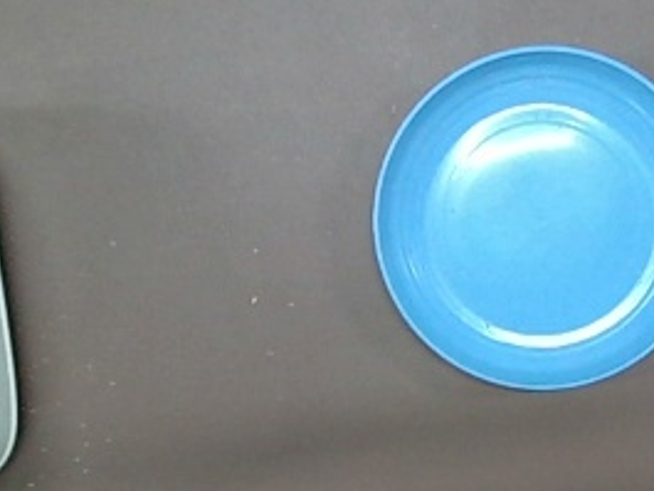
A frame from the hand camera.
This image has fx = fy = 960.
- distance camera the surface at (637,230)
A. 55.6 cm
B. 35.7 cm
C. 22.9 cm
- A
- distance from camera to the surface at (435,159)?
A. 56.6 cm
B. 102.9 cm
C. 186.9 cm
- A
- How far is the surface at (435,294) away from the surface at (642,18)?
A. 41.2 cm
B. 168.4 cm
C. 83.3 cm
D. 20.4 cm
- D
- How much distance separates the camera from the surface at (640,122)?
A. 54.9 cm
B. 12.0 cm
C. 117.5 cm
D. 25.7 cm
- A
- Give the depth of the surface at (72,6) relative to the camera.
A. 59.9 cm
B. 103.3 cm
C. 178.1 cm
D. 307.1 cm
- A
- i need the depth for the surface at (435,294)
A. 86.8 cm
B. 201.9 cm
C. 56.9 cm
D. 132.4 cm
- C
